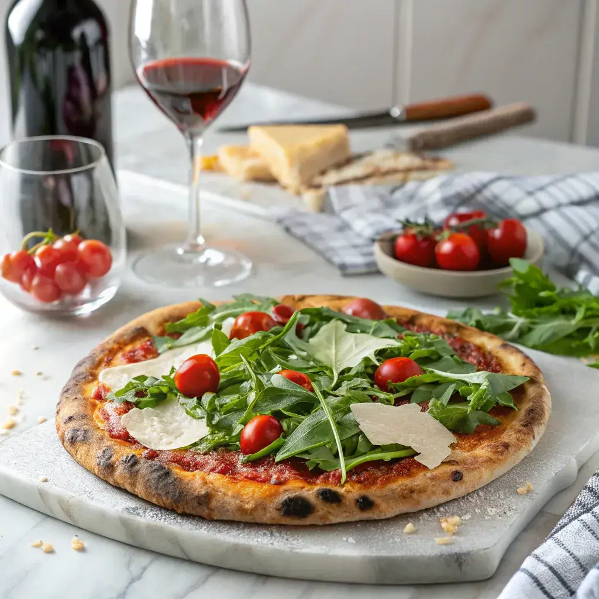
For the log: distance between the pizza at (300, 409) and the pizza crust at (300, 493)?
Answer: 2.9 in
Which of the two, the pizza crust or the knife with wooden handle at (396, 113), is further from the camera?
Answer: the knife with wooden handle
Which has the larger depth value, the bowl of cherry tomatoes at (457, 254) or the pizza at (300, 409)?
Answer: the bowl of cherry tomatoes
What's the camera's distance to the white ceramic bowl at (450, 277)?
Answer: 41.2 in
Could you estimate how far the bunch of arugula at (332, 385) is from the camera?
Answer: 33.8 in
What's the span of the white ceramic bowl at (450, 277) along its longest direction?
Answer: 4.7 in
